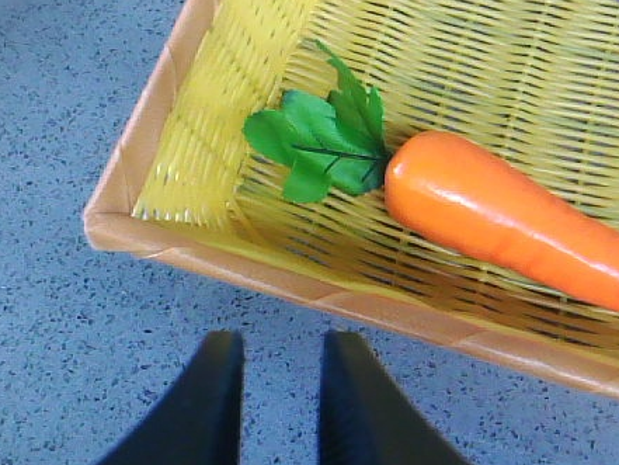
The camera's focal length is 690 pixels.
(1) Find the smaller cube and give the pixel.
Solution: Not in this picture
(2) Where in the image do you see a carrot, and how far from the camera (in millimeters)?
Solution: 539,232, 268 mm
